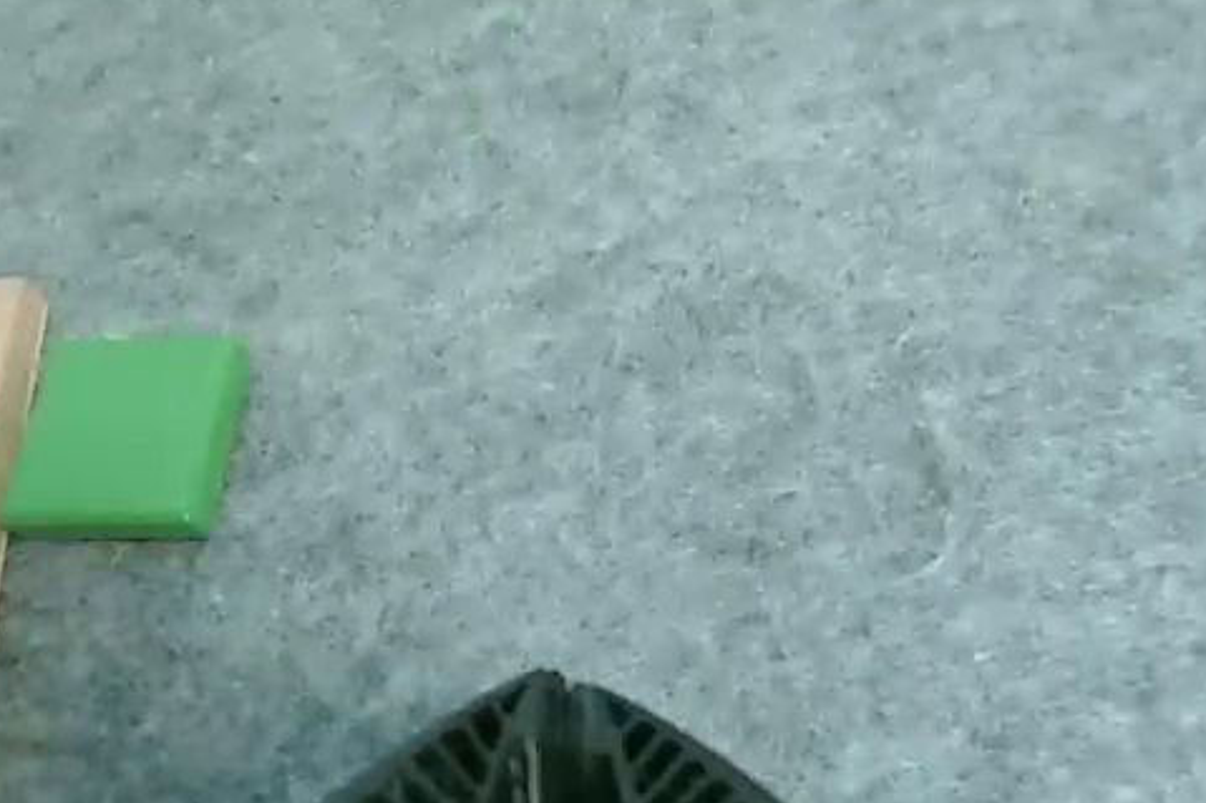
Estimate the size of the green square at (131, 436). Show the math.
Physical size: about 3.6 cm
Edges: (23, 436), (232, 436)
Size in the image = 232 - 23 = 209 px
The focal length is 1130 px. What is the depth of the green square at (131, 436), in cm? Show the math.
Distance = focal length * physical size / size in the image = 1130 * 3.6 / 209 = 19.5 cm
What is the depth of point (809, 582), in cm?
17.4
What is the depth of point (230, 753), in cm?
17.4
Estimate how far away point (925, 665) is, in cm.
16.6
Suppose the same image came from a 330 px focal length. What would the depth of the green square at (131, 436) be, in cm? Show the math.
Distance = focal length * physical size / size in the image = 330 * 3.6 / 209 = 5.7 cm
